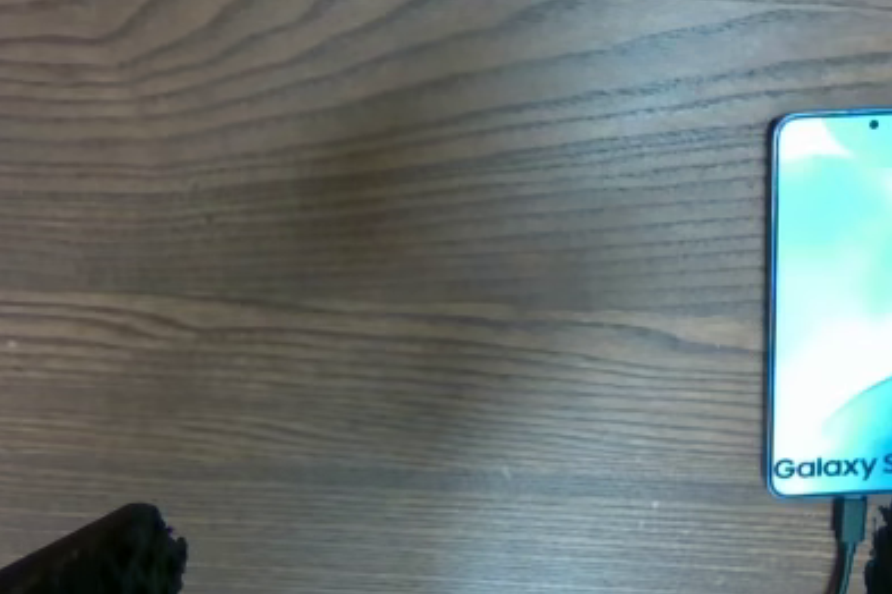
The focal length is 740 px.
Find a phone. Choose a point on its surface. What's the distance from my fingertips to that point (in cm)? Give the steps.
Where the fingertips would meet: pixel (525, 548), depth ≈ 9.5 cm
Phone: pixel (872, 164), depth ≈ 27.7 cm
Ahead = object depth − fingertip depth = 27.7 − 9.5 = 18.2 cm
Right of the fingertips ≈ 12.9 cm
Down from the fingertips ≈ -8.0 cm
Distance = √(ahead² + right² + down²) = √(18.2² + 12.9² + (-8.0)²) = 23.7 cm
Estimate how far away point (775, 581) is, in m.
0.33
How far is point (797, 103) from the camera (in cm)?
28.1
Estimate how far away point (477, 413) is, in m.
0.31
